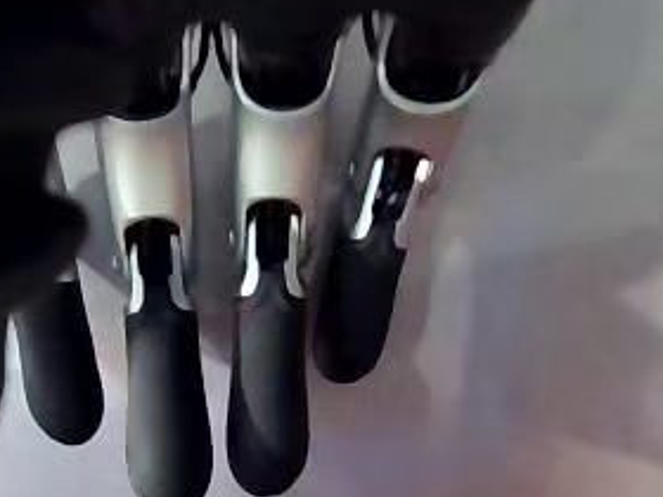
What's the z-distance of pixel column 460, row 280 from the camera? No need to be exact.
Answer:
roughly 14 centimetres
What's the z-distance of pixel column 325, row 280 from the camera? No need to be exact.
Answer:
roughly 13 centimetres
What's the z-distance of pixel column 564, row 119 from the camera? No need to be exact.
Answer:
roughly 13 centimetres
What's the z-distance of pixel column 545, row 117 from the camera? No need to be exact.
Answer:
roughly 13 centimetres
